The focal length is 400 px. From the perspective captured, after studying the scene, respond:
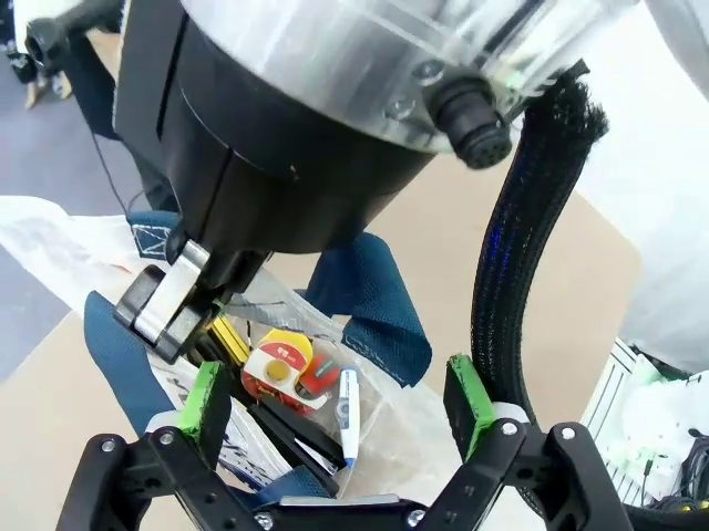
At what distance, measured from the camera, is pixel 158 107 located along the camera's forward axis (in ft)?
0.31

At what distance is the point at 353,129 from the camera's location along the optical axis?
0.07m

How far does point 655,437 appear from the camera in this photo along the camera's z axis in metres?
0.54

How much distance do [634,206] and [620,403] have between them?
1.806ft

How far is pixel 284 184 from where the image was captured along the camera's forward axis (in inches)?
3.20

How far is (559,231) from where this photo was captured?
0.59 m

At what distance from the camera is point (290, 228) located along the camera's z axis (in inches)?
3.76

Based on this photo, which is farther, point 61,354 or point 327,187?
point 61,354

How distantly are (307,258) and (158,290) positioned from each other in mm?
387

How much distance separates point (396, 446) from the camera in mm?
422

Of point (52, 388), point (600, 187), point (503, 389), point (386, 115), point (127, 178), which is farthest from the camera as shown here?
point (127, 178)

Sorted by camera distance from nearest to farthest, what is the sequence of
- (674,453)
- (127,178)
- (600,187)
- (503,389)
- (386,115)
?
(386,115), (503,389), (674,453), (600,187), (127,178)

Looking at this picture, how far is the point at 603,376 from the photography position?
0.67m

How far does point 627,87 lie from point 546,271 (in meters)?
0.56

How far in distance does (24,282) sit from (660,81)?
213.7 cm

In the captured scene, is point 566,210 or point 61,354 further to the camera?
point 566,210

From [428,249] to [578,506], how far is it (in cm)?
47.3

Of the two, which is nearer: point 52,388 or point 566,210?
point 52,388

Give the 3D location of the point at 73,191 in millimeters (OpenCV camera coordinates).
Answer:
(-1228, -343, 1440)

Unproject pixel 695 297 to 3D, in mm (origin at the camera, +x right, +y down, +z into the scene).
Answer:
(1082, 86, 936)

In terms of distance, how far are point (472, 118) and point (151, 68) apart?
0.269 ft

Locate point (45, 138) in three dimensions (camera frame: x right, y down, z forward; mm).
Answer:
(-1556, -665, 1526)

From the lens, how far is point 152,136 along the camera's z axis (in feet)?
0.34
